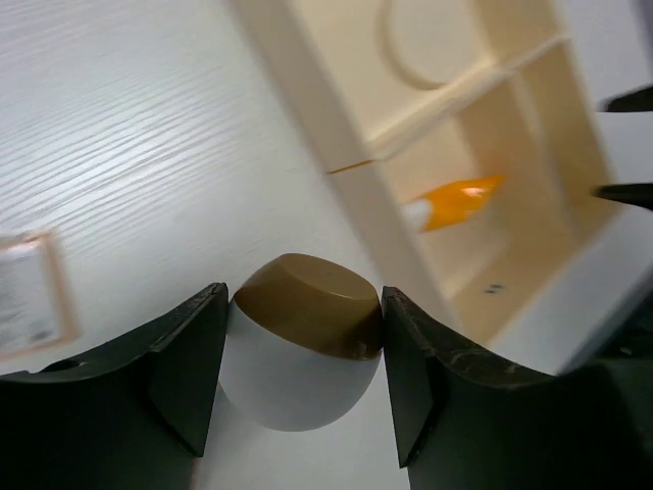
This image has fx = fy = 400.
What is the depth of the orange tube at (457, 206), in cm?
36.0
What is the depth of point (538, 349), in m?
0.445
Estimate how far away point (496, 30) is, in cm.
36.0
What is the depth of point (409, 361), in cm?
9.4
